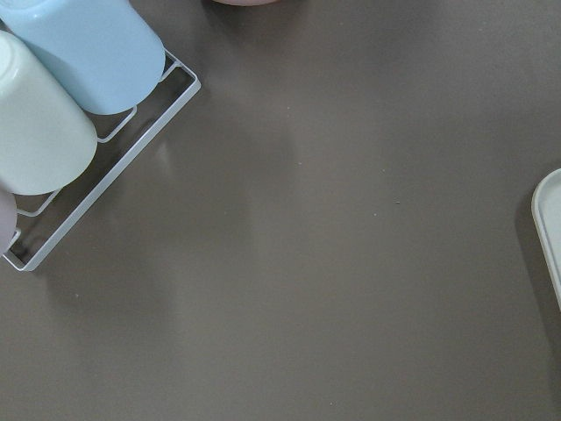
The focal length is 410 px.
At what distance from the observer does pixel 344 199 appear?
351mm

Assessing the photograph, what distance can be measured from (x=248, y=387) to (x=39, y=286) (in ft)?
0.656

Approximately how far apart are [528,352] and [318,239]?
0.189 meters

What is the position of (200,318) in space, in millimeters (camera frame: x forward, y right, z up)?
(342, -68, -89)

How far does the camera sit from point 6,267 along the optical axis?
0.357m

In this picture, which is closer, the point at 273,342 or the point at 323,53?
the point at 273,342

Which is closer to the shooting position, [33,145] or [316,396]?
[33,145]

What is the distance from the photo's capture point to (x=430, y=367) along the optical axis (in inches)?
12.89

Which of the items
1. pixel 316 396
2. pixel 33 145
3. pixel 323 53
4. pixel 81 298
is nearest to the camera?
pixel 33 145

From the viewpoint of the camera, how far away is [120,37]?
252 millimetres

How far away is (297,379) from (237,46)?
0.298 metres

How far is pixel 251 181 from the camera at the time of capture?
0.358 meters

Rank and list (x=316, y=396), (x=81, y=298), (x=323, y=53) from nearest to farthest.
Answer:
(x=316, y=396) → (x=81, y=298) → (x=323, y=53)

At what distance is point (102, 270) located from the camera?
35.3cm

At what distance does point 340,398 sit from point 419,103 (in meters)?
0.259

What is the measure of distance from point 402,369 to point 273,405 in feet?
0.356

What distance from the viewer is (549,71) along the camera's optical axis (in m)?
0.359

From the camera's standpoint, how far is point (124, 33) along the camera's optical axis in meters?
0.253

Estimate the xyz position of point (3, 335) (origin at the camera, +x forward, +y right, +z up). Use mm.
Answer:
(348, -239, -105)

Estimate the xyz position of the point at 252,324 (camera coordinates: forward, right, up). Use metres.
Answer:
(0.339, -0.023, -0.093)

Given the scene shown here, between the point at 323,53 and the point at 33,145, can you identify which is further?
the point at 323,53

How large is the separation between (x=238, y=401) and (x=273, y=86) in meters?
0.272

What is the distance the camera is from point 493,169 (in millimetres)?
349
